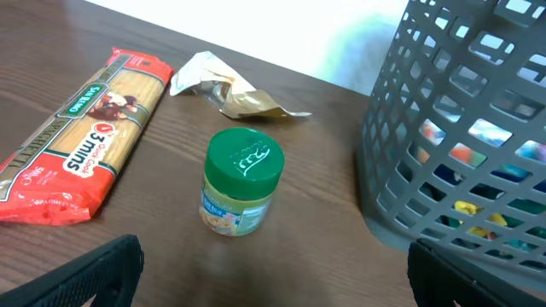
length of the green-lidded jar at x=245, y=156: 99 millimeters
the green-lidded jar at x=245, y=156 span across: 58 millimeters
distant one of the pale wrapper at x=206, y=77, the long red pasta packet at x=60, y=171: the pale wrapper
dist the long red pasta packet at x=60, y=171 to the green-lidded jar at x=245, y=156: 159 millimeters
